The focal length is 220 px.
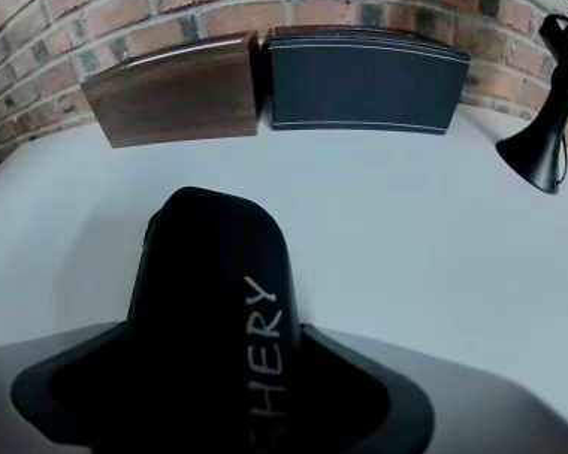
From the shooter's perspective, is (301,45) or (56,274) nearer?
(56,274)

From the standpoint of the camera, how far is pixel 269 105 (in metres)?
0.28

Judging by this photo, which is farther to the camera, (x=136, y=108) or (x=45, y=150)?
(x=45, y=150)

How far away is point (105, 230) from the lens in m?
0.16

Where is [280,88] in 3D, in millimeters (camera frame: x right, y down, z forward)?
(2, -137, 205)

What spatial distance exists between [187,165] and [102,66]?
0.945 ft

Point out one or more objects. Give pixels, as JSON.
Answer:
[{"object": "white table", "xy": [444, 244]}, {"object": "long black case", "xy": [213, 333]}]

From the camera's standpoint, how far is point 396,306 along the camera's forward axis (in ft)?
0.44

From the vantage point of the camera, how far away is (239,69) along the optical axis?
0.597ft

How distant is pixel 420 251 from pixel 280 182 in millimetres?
121

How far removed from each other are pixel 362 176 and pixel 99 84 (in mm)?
295

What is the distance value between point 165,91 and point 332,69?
16.9 centimetres

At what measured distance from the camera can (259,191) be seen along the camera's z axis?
189mm

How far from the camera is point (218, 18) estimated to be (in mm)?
232

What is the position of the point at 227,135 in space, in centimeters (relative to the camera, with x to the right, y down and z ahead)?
(-6.0, -10.5, 23.8)

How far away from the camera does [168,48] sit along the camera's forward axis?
0.814 feet

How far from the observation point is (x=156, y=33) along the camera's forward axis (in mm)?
229

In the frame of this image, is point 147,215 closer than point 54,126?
Yes
